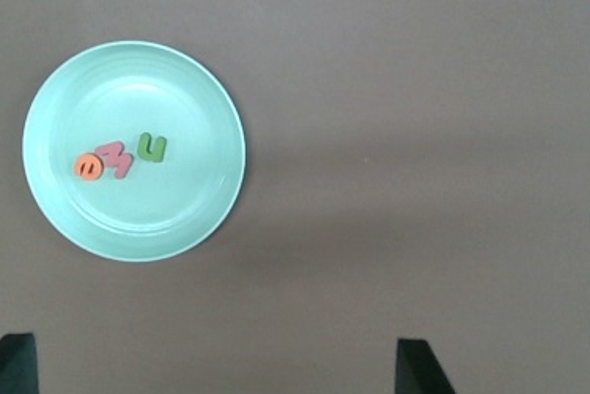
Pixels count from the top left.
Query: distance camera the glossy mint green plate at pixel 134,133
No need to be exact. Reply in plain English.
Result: 22 inches, roughly.
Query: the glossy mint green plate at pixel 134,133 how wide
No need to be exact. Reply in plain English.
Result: Somewhere near 8 inches.
